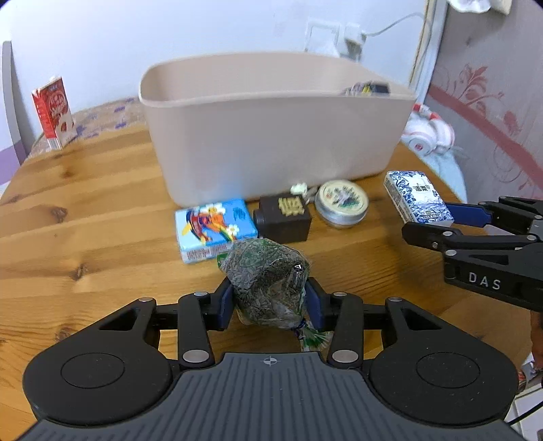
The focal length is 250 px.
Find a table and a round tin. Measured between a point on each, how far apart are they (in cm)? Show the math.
Table: at (85, 217), depth ≈ 22.9 cm
Round tin: at (341, 203), depth ≈ 23.8 cm
Gap across the image ≈ 27.8 cm
Depth gap = 23.8 − 22.9 = 0.9 cm
Total distance = √(gap across the image² + depth gap²) = √(27.8² + 0.9²) = 27.8 cm
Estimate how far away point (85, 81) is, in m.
0.422
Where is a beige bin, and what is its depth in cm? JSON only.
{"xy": [272, 136], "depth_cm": 19.4}
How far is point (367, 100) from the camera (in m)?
0.194
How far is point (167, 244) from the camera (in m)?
0.216
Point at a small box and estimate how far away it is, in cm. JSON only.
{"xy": [283, 217], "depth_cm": 20.6}
